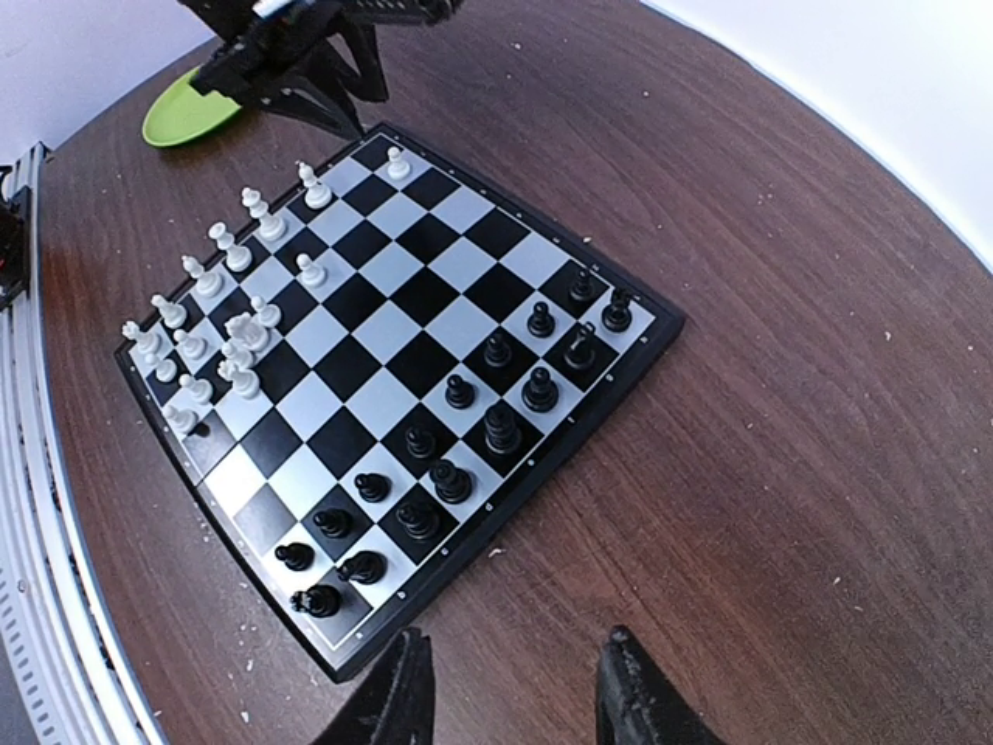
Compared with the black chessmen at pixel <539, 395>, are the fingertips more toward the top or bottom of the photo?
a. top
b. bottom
b
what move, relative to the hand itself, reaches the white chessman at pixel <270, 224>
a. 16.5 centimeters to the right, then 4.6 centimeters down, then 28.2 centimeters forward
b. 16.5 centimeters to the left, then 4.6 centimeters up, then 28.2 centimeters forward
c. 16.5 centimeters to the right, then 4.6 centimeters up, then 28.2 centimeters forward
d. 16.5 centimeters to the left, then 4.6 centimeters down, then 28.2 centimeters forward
b
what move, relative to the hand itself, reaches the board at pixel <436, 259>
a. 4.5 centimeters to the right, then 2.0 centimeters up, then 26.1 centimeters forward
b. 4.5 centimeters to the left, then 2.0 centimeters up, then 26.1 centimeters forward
b
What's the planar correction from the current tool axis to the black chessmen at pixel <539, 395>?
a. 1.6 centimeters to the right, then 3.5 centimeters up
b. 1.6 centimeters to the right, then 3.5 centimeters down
b
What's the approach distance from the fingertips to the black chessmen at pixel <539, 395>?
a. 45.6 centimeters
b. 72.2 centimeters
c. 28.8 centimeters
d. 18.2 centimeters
d
